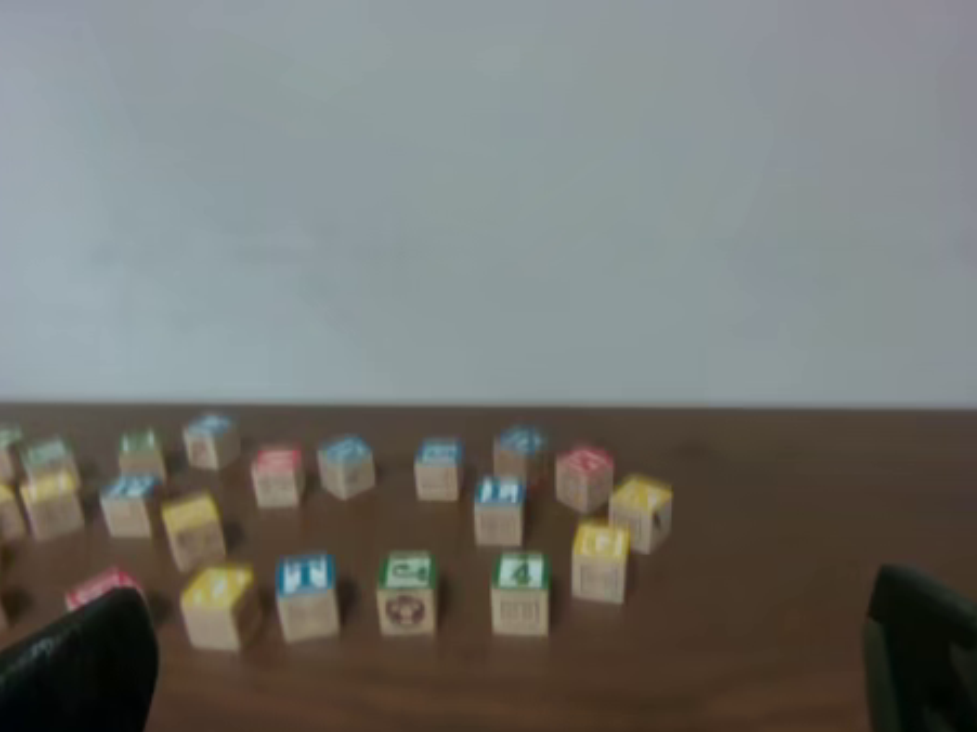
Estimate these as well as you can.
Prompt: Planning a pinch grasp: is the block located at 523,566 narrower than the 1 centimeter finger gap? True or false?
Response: false

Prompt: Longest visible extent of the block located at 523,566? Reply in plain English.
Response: Roughly 4.3 centimeters.

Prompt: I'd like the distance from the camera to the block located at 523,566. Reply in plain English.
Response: It's 38.2 centimeters away.

